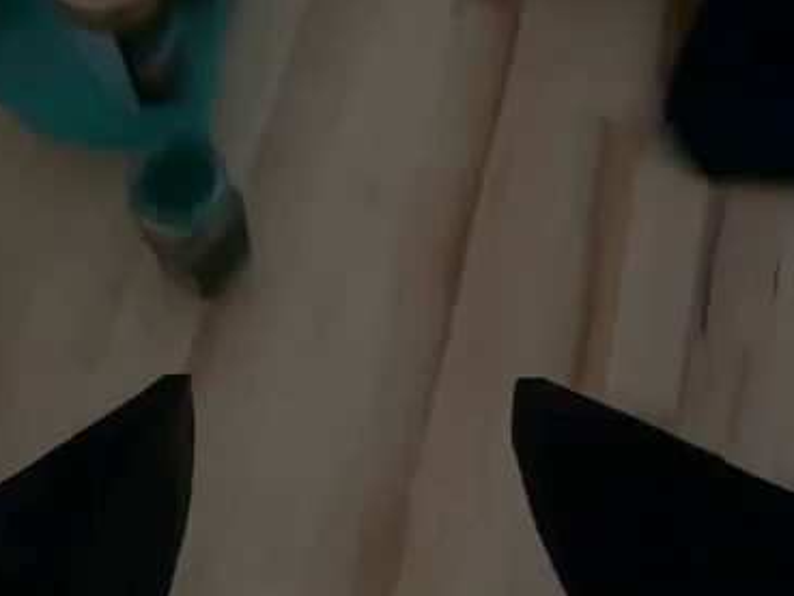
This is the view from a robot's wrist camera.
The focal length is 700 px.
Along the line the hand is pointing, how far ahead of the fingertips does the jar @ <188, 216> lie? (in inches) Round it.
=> Around 8 in.
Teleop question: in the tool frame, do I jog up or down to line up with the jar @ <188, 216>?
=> Down.
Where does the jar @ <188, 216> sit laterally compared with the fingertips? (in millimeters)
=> 60 mm left.
